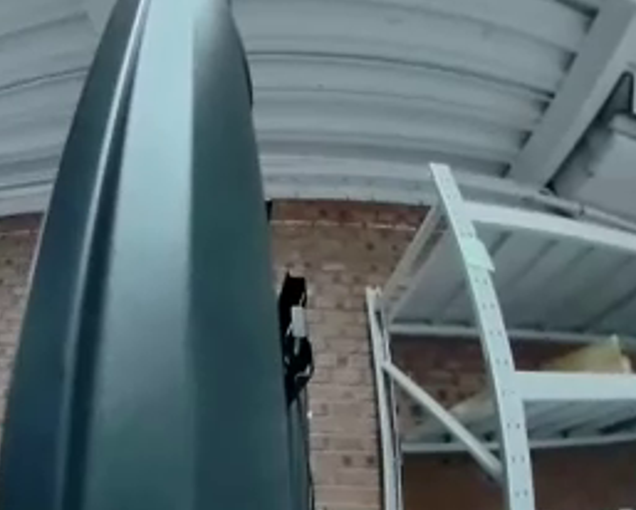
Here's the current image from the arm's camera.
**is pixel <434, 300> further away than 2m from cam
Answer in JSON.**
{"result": false}

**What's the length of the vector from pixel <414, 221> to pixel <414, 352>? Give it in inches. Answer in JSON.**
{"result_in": 26.4}

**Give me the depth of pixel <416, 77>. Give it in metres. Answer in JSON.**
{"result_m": 1.777}

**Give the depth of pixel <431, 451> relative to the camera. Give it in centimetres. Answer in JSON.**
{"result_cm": 114.9}

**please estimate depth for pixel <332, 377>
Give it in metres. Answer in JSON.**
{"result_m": 1.288}

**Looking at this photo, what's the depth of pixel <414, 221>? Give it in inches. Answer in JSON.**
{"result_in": 72.3}

